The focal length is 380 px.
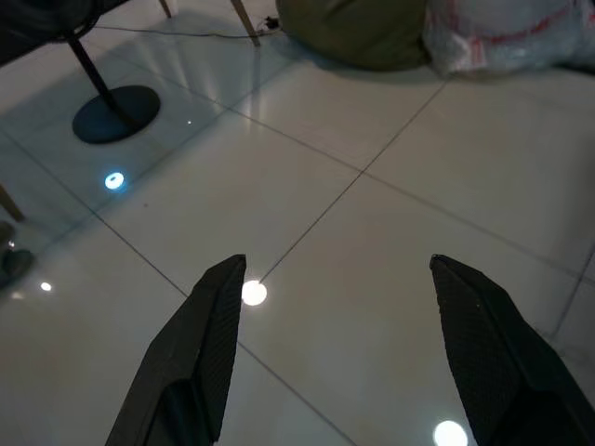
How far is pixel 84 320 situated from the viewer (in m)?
0.898

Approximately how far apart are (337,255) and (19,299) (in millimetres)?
807

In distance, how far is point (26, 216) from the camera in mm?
1124

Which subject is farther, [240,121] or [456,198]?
[240,121]

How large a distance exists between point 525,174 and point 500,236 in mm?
205

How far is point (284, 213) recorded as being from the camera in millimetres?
990

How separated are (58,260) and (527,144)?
1.290 m

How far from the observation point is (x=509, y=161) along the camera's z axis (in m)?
0.984

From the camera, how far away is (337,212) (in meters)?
0.967

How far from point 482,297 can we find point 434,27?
4.485 ft

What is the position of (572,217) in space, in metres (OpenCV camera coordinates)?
(0.642, -0.001, 0.880)

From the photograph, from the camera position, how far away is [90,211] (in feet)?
3.602

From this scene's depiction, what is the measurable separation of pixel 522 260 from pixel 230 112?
95.1 cm

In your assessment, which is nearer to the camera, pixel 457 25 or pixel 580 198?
pixel 580 198

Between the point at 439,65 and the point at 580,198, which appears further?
the point at 439,65

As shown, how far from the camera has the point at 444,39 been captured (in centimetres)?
120.7

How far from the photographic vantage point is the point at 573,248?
0.846 meters

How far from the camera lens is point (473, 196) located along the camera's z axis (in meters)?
0.937

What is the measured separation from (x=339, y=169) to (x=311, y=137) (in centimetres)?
16.0

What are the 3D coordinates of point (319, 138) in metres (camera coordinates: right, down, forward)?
(0.069, -0.237, 1.133)

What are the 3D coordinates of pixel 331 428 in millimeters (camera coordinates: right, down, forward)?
(66, 392, 706)
